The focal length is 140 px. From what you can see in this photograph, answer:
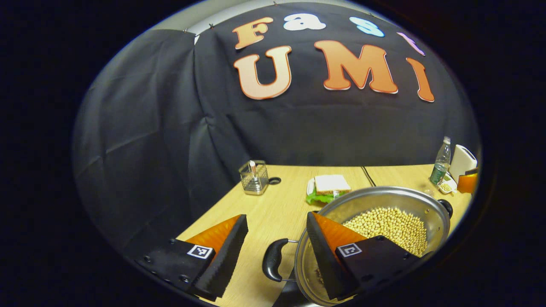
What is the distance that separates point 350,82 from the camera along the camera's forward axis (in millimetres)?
409

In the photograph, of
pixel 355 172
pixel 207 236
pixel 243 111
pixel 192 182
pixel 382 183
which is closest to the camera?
pixel 207 236

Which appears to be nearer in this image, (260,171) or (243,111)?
(260,171)

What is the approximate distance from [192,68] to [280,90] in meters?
0.62

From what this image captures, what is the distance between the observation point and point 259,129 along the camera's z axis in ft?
2.24

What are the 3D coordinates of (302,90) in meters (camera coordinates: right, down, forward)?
(0.124, -0.311, 0.507)

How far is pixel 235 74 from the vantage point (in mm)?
567

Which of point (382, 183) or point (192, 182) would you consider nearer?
point (382, 183)

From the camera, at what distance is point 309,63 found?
43.6cm

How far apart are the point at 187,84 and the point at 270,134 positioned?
0.61 meters

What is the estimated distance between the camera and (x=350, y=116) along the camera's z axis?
0.48 metres

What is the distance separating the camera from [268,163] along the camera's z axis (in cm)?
76.5

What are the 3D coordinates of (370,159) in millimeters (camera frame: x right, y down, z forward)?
(462, 26, 518)

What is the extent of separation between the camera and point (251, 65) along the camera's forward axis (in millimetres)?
517

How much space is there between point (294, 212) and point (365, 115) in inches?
19.96

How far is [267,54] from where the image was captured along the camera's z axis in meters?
0.47

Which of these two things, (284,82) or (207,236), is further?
(284,82)

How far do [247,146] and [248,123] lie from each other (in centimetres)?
16.2

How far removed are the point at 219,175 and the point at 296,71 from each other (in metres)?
0.70

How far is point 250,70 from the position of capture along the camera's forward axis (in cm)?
53.2

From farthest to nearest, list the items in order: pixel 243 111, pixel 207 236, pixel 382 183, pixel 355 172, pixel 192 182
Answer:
pixel 243 111 > pixel 192 182 > pixel 355 172 > pixel 382 183 > pixel 207 236

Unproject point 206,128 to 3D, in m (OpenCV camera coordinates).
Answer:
(-0.366, -0.163, 0.665)

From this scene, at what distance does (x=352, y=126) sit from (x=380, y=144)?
0.557 ft
